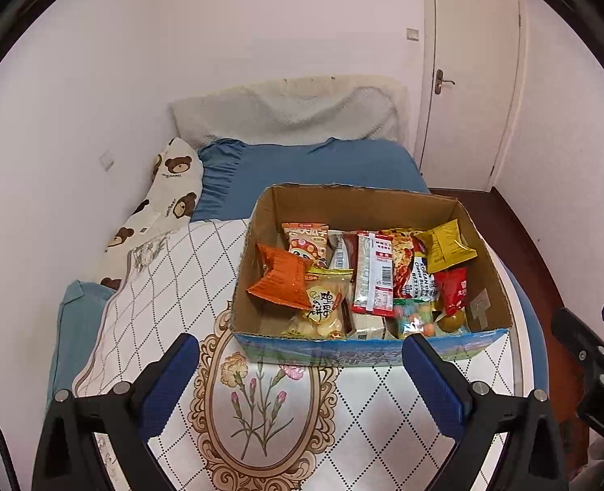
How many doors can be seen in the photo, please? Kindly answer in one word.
One
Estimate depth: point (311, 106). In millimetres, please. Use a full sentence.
Along the camera's viewing axis, point (311, 106) is 1403 mm out.
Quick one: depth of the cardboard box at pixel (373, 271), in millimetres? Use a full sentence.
Along the camera's viewing axis, the cardboard box at pixel (373, 271) is 347 mm out.
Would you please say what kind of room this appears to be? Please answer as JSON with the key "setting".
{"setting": "bedroom"}
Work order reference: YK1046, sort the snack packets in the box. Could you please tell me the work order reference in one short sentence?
The work order reference is YK1046.
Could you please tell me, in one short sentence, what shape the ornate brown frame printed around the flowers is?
The ornate brown frame is oval.
